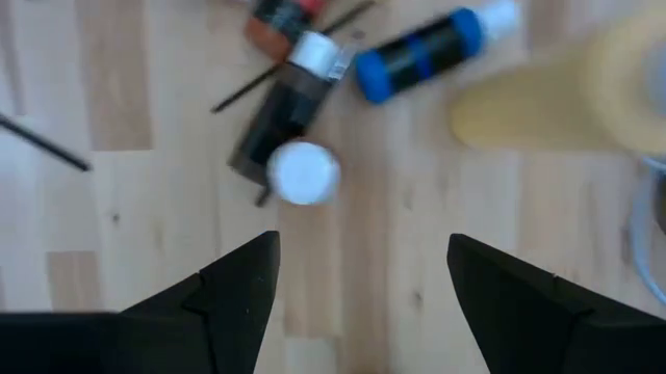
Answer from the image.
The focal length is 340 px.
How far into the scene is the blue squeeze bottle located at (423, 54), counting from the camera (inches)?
It's about 8.0 in away.

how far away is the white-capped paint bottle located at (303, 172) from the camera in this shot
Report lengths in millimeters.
It's roughly 143 mm from the lens.

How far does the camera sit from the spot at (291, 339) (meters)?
Estimated at 0.258 m.

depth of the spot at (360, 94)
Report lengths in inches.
Roughly 9.3 in from the viewpoint.

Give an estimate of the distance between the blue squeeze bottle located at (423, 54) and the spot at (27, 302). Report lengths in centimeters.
Approximately 33.8 cm.

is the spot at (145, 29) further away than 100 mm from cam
yes

